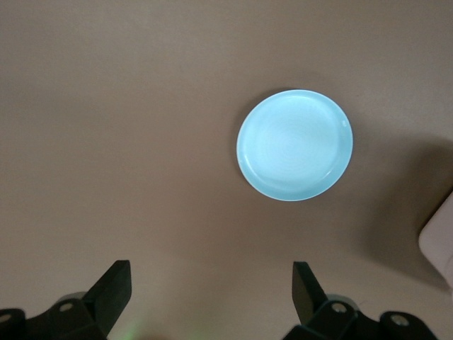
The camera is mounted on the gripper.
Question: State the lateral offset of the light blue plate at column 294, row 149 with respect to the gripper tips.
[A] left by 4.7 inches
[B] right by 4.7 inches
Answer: [B] right by 4.7 inches

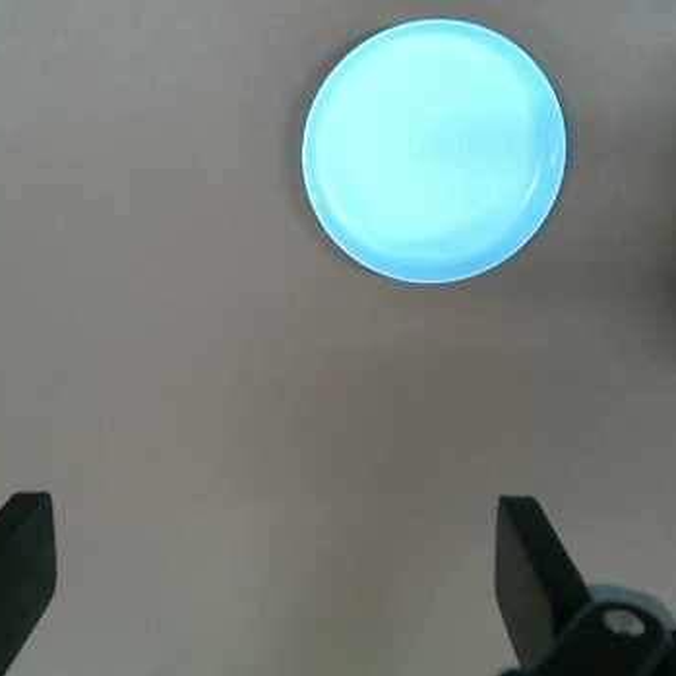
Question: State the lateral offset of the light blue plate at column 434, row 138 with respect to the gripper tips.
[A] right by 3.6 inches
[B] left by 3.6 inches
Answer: [A] right by 3.6 inches

